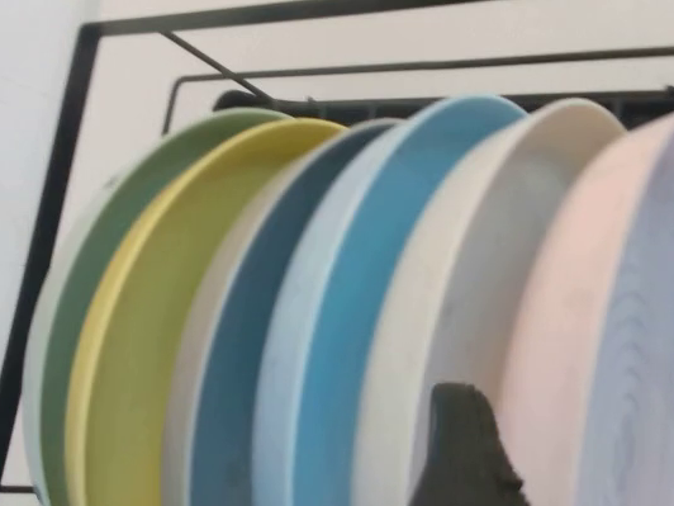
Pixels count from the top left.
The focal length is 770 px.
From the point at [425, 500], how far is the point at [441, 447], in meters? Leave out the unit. 0.013
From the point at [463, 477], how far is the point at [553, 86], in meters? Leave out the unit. 0.328
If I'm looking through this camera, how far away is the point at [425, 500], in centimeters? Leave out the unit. 7.9
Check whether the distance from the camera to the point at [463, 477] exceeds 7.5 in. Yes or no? no
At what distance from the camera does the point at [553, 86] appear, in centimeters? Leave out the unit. 38.1
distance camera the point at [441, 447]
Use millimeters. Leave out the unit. 91
